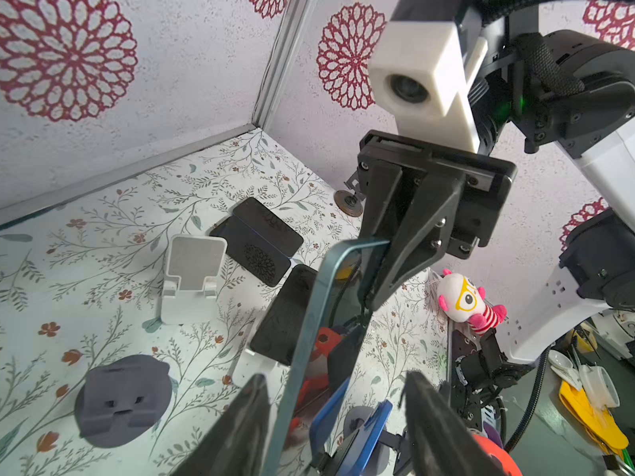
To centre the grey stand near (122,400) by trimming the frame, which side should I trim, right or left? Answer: Right.
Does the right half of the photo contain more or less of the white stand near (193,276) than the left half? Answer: Less.
